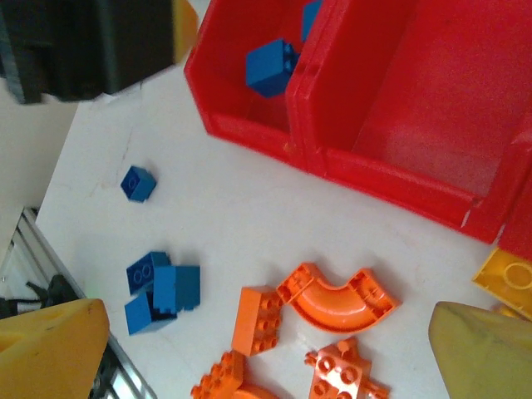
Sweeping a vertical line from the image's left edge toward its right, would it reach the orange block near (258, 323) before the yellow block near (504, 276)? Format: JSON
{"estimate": "yes"}

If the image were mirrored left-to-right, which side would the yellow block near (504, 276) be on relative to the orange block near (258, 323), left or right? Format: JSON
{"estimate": "left"}

